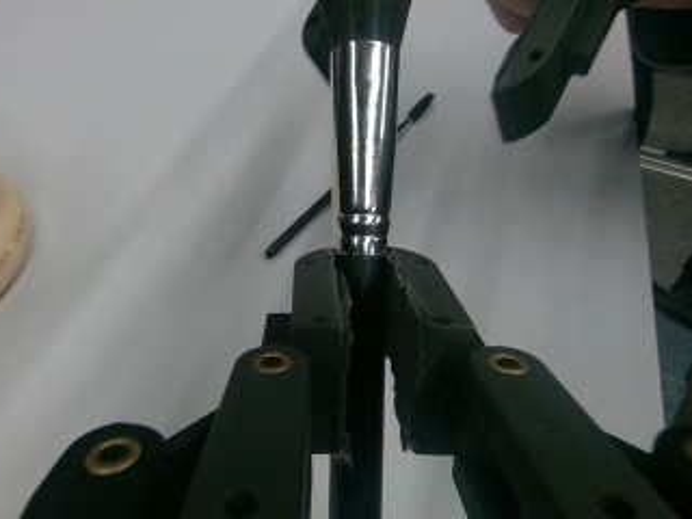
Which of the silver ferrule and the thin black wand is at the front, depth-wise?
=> silver ferrule
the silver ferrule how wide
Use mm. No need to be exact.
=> 11
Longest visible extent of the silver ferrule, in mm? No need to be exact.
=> 39
